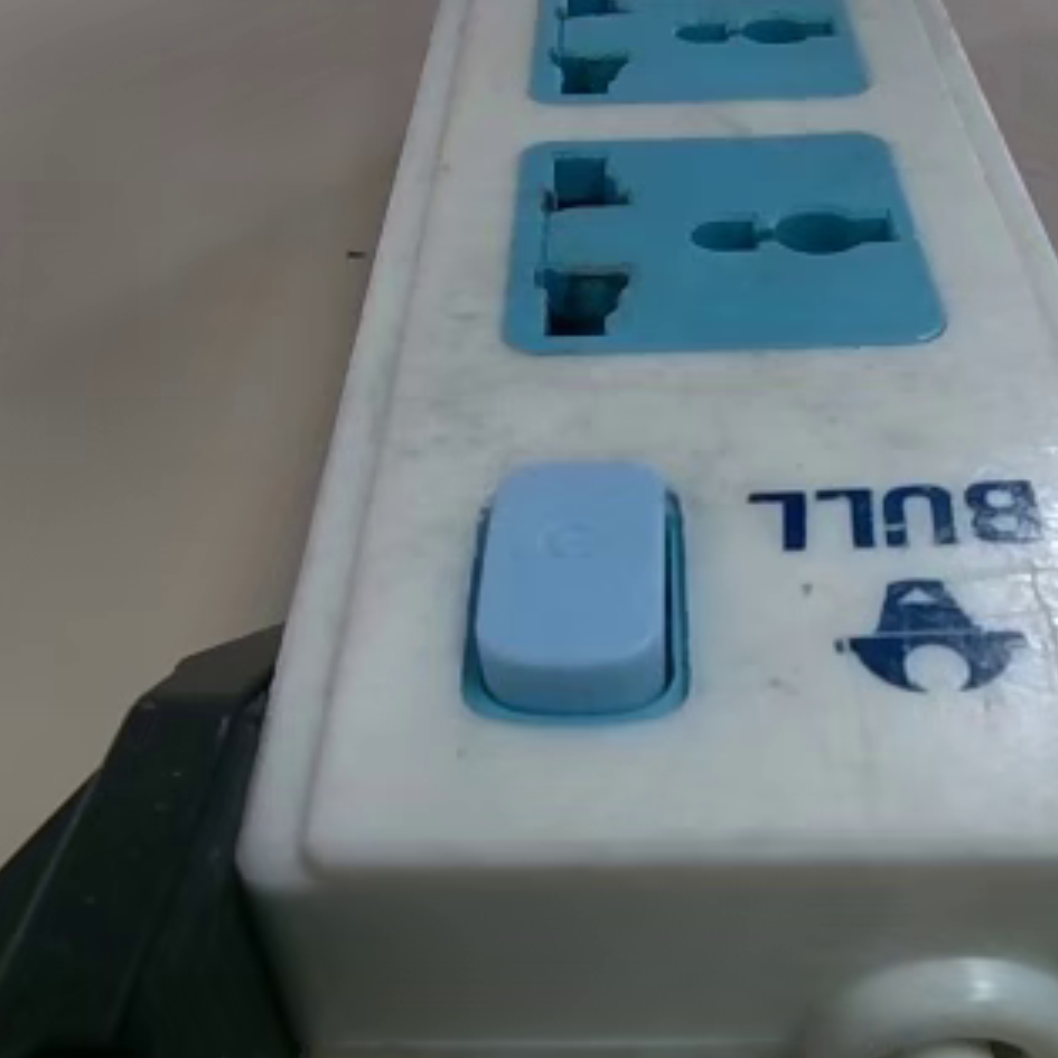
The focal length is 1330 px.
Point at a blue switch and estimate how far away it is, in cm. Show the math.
Pixel: (576, 586)
Edge pixels: (475, 589), (673, 589)
Span in pixels = 673 - 475 = 198 px
Physical span ≈ 1.1 cm
Depth = focal length * physical span / span in pixels = 1330 * 1.1 / 198 = 7.4 cm
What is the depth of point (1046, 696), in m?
0.072
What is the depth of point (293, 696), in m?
0.075
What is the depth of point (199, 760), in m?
0.074
